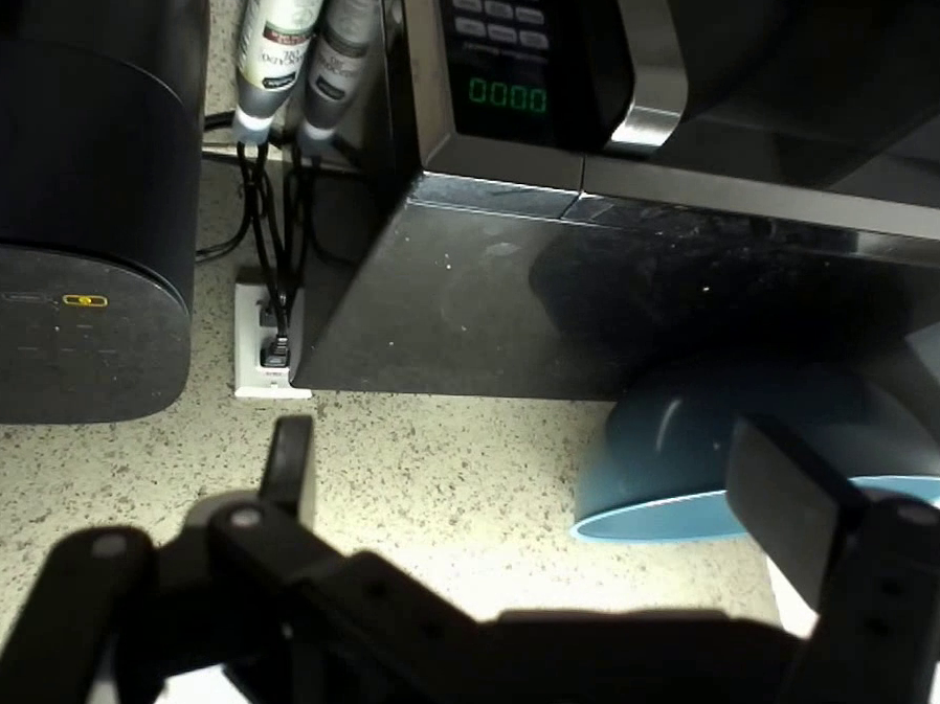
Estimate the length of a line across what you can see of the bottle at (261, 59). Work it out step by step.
Physical size ≈ 4.9 cm
Edge pixels: (239, 52), (299, 71)
Apparent size = sqrt((299 - 239)^2 + (71 - 52)^2) = 63 px
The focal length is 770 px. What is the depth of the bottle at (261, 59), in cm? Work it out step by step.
Depth = focal length * physical size / apparent size = 770 * 4.9 / 63 = 59.9 cm
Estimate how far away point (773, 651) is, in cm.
9.1
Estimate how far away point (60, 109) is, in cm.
42.6
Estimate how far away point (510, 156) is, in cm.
37.7
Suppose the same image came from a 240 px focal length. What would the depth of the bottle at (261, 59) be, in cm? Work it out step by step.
Depth = focal length * physical size / apparent size = 240 * 4.9 / 63 = 18.7 cm
